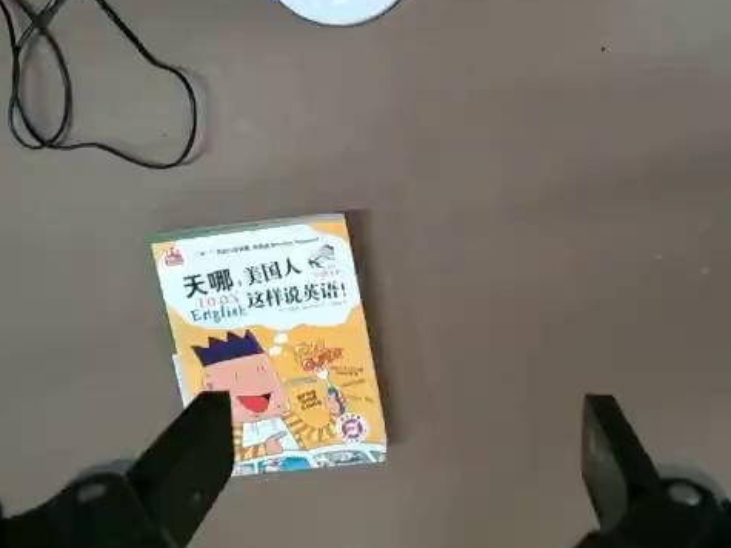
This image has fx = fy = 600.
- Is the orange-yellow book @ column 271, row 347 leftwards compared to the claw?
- Yes
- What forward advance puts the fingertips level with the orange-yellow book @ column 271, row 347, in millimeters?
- 371 millimeters
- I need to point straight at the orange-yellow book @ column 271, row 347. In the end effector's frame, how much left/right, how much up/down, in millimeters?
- 154 millimeters left, 124 millimeters down
